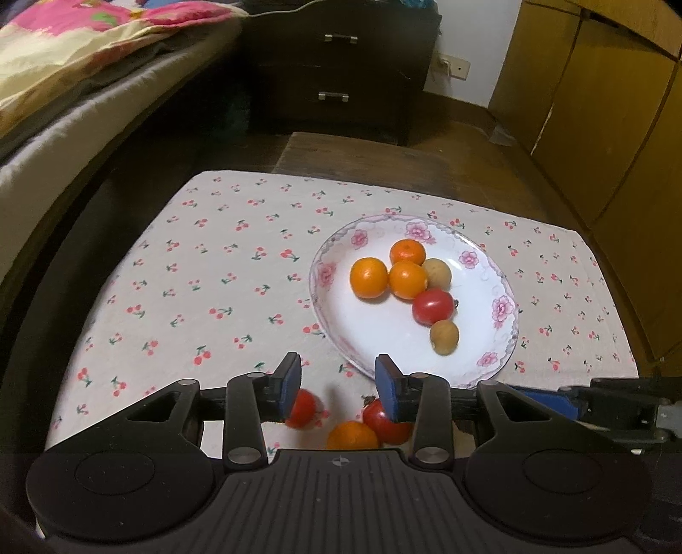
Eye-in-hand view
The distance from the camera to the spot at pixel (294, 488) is 5 centimeters.
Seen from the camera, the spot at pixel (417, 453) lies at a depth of 6 centimeters.
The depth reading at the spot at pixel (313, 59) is 77 centimeters.
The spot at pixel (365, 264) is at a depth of 27 centimeters.
